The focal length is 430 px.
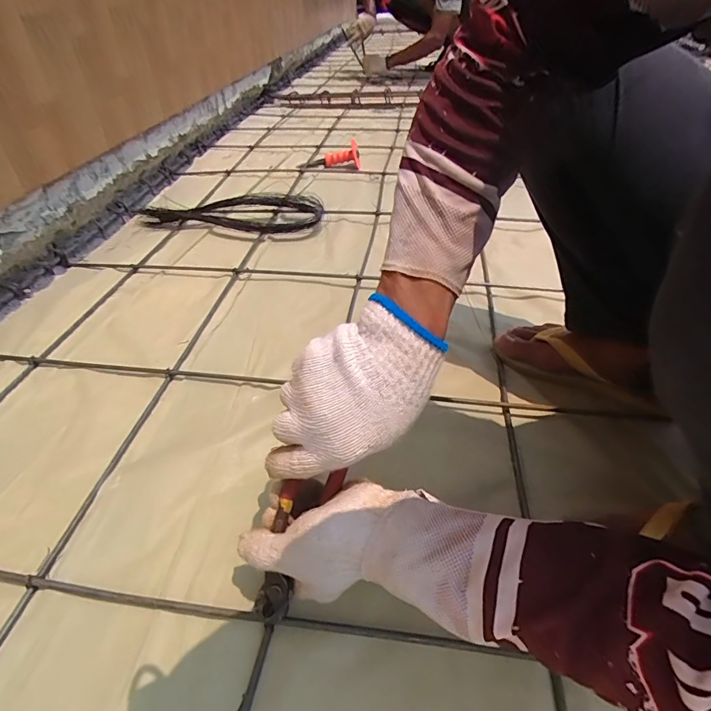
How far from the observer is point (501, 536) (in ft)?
0.90

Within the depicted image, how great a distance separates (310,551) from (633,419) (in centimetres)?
45.0

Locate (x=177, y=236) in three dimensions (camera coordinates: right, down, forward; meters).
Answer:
(-0.406, -0.271, 0.978)

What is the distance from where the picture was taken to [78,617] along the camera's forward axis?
0.38 meters

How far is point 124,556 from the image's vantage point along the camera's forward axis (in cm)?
41.4

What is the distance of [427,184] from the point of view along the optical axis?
29.5 centimetres

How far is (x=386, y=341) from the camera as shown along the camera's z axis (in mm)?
292

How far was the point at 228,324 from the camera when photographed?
0.70 metres

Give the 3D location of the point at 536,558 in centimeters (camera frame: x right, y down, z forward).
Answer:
(10.7, 12.0, 25.4)

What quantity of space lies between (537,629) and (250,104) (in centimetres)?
212.3

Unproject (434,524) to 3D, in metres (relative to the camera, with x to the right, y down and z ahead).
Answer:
(0.054, 0.115, 0.293)

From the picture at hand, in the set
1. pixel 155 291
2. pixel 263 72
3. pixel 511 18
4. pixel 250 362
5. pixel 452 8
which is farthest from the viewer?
pixel 452 8

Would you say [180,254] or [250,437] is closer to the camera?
[250,437]

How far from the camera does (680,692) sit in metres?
0.20

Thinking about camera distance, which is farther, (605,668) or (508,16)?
(508,16)

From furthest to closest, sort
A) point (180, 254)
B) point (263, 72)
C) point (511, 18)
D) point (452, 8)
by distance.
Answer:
point (452, 8)
point (263, 72)
point (180, 254)
point (511, 18)

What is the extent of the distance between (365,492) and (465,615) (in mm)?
103

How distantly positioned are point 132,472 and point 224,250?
1.937 ft

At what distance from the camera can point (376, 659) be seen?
35.5cm

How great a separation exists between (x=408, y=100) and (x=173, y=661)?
7.478 ft

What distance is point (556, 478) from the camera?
1.615ft

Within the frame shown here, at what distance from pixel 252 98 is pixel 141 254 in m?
1.32

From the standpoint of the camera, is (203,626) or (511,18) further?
(203,626)
